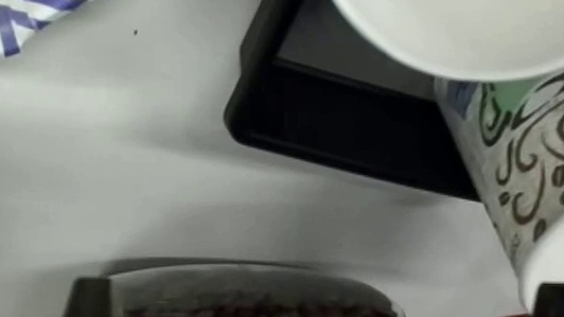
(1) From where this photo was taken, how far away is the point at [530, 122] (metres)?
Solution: 0.285 m
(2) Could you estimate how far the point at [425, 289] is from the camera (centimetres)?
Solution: 44.6 cm
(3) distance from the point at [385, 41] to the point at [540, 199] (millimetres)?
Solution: 94 mm
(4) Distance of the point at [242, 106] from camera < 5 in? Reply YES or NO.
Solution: NO
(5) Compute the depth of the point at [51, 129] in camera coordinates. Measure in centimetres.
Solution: 32.4 cm
